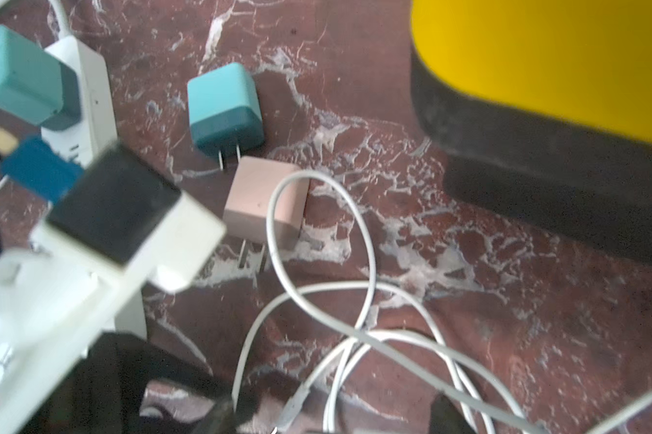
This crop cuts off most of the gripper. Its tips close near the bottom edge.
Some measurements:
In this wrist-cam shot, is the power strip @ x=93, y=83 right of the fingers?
no
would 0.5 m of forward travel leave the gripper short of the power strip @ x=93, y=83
no
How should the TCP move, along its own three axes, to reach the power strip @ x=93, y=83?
0.180 m left, 0.066 m up, 0.201 m forward
